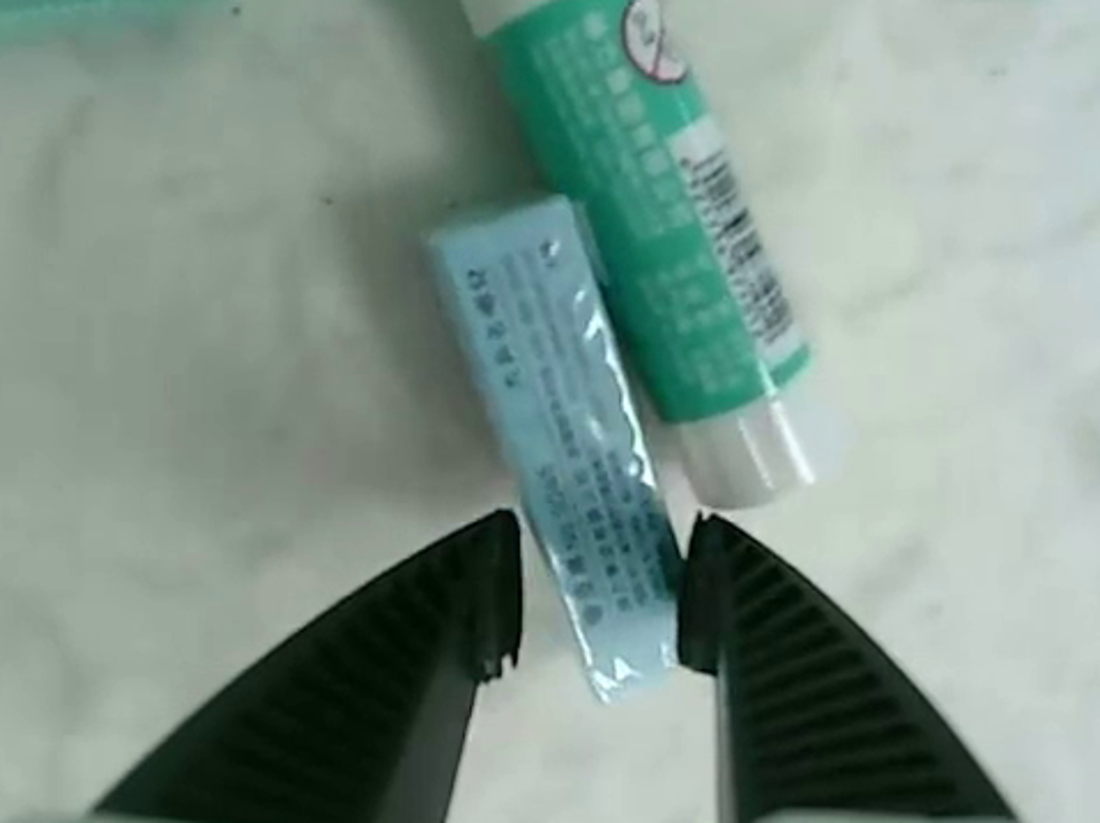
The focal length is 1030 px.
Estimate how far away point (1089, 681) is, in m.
0.165
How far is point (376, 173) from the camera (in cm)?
13.1
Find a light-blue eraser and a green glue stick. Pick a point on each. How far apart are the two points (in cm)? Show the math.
Light-blue eraser: pixel (567, 431), depth: about 12.8 cm
Green glue stick: pixel (652, 203), depth: about 12.6 cm
Gap in the image plane: about 3.0 cm
Depth gap = 12.8 - 12.6 = 0.2 cm
Total distance = sqrt(gap in the image plane^2 + depth gap^2) = sqrt(3.0^2 + 0.2^2) = 3.0 cm
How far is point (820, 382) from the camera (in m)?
0.145
